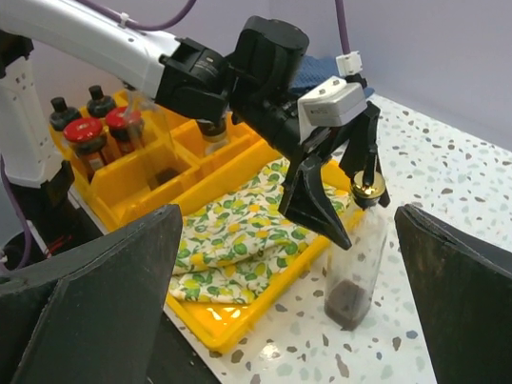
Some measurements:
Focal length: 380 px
- the red-lidded jar at 85,133-the lemon-print cloth at 237,243 closer to camera: the lemon-print cloth
- the red-lidded jar at 85,133 aperture needed: 2.3 inches
- 3D dist the lemon-print cloth at 237,243 to the red-lidded jar at 85,133: 13.8 inches
- the red-lidded jar at 85,133 length estimate: 3.8 inches
